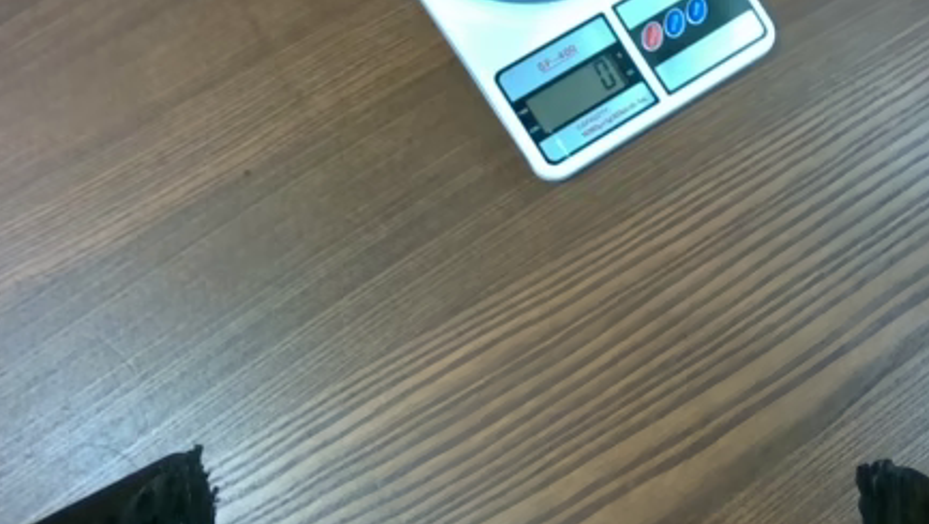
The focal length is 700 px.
I need to move sideways to line up with the scale at (599, 35), and the move is 1.0 inches right.
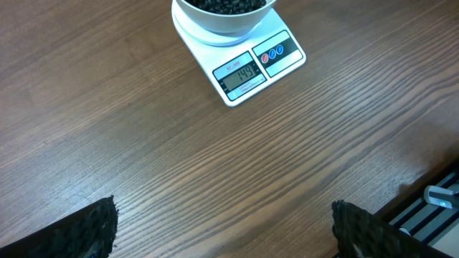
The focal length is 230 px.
I need to move sideways to line up with the white bowl at (224, 24), and the move is 0.3 inches left.
